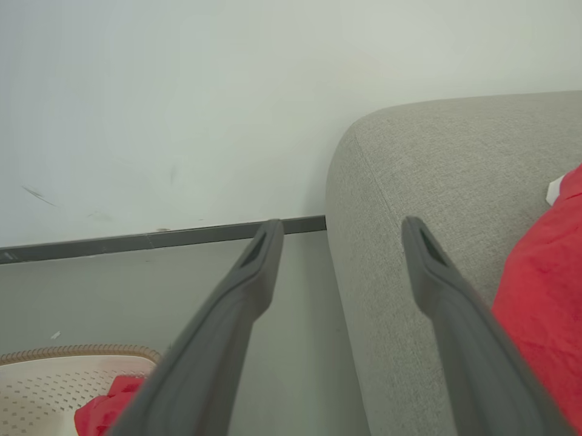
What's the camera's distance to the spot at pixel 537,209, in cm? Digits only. 19.7
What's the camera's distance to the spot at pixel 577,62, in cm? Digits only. 42.3
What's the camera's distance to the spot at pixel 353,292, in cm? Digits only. 31.2
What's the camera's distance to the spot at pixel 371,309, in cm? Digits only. 26.1
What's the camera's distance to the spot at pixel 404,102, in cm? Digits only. 48.3
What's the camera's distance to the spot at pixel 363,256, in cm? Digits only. 28.6
